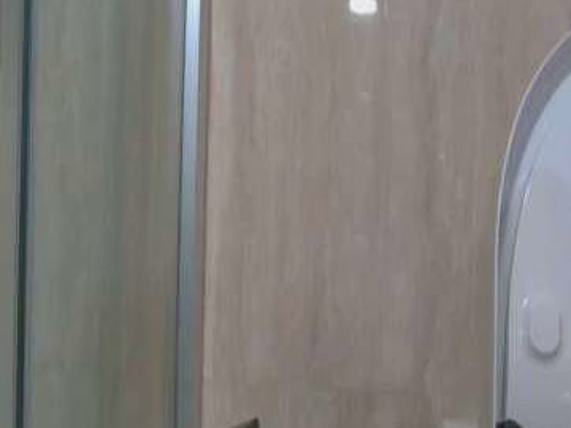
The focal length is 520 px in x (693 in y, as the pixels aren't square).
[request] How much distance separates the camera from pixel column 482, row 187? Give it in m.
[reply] 0.79 metres, roughly.
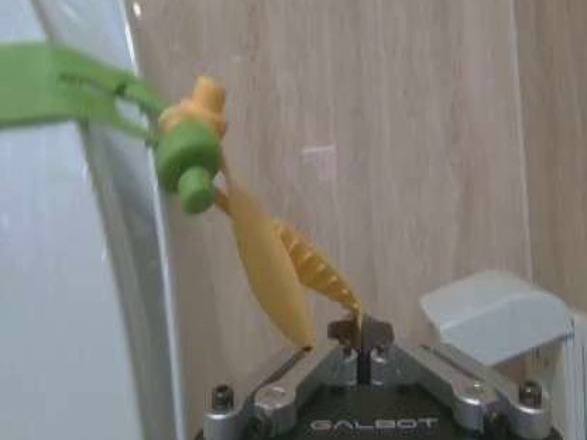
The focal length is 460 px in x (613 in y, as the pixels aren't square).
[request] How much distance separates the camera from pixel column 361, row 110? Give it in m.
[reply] 0.60 metres, roughly.
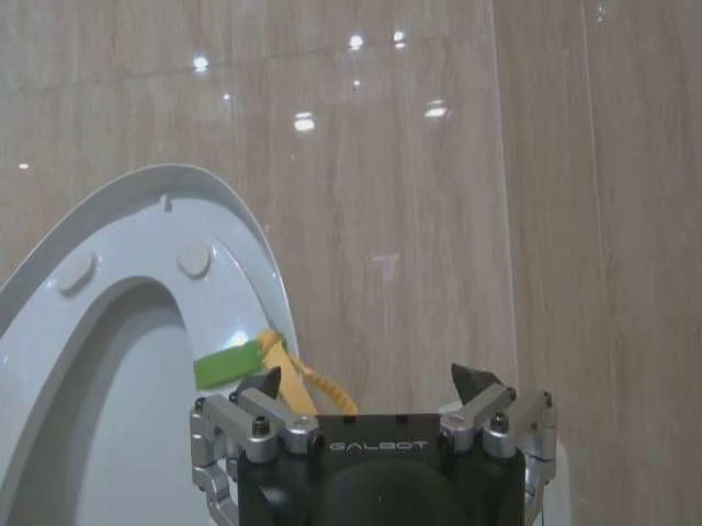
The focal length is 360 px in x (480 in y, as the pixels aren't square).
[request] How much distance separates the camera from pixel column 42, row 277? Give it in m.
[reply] 0.38 metres, roughly.
